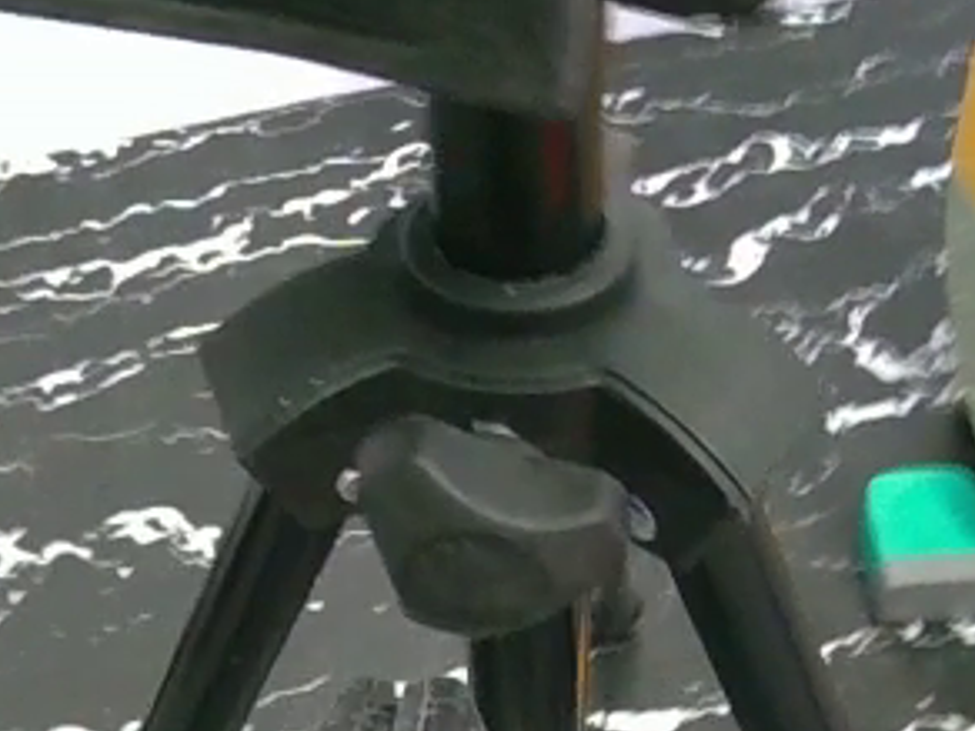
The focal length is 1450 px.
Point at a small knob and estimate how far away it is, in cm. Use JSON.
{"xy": [495, 519], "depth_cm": 14.1}
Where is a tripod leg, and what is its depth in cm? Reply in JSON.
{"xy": [268, 562], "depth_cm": 17.8}
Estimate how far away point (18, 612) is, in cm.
50.1
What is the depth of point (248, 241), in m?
0.631
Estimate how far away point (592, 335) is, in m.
0.152
